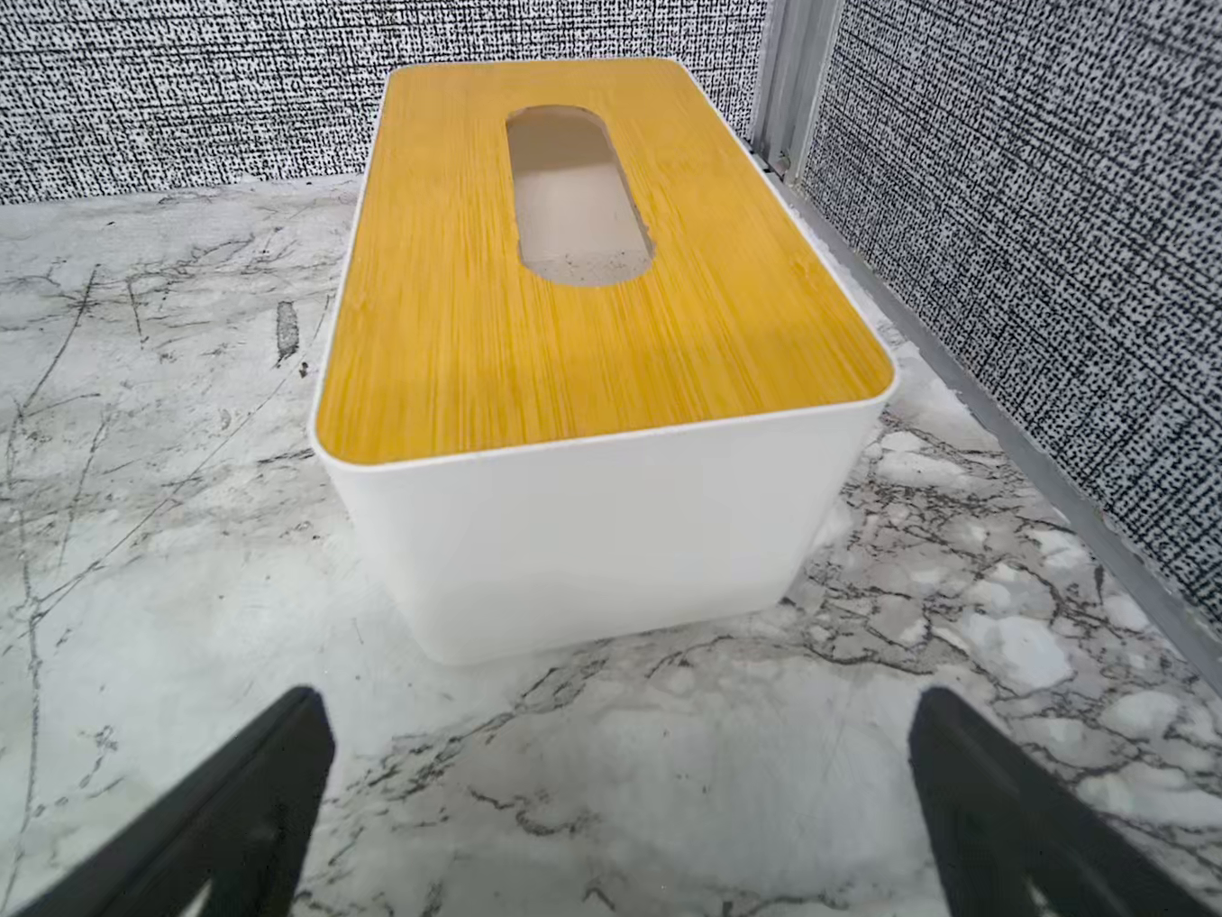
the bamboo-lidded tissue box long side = 21.5 cm
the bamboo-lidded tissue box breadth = 12.8 cm
